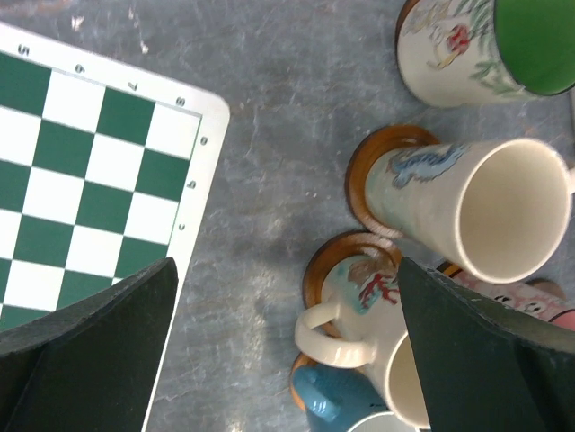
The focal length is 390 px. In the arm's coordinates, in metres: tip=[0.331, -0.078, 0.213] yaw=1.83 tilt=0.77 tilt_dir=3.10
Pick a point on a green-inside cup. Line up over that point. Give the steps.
Green-inside cup: pixel (548, 31)
Going straight down, the gripper lands at: (223, 206)
Error right in the picture ≈ 0.237 m
Error up in the picture ≈ 0.138 m
Picture right, in the arm's axes = (cos(yaw), sin(yaw)) = (cos(1.83), sin(1.83)) = (-0.256, 0.967)
Picture up, in the arm's axes = (-sin(yaw), cos(yaw)) = (-0.967, -0.256)
Move = error right · picture right + error up · picture up = 0.237 · (-0.256, 0.967) + 0.138 · (-0.967, -0.256) = (-0.194, 0.194) m
Goal = tip + move = (0.331, -0.078) + (-0.194, 0.194) = (0.137, 0.116) m
Distance to move = √((-0.194)² + 0.194²) = 0.274 m
Already lined up (within 0.02 m)? 0.274 ≥ 0.02, so no
